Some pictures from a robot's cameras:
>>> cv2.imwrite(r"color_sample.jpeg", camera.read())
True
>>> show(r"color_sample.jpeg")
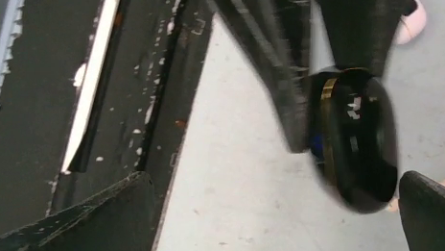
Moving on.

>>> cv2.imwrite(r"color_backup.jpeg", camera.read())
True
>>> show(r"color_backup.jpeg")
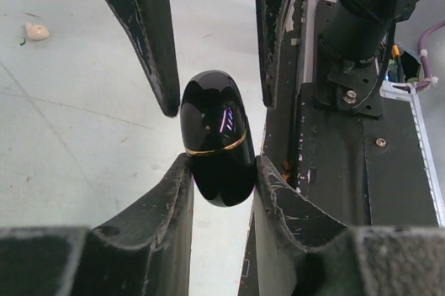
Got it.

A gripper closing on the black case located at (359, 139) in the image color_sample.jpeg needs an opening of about 31 mm.
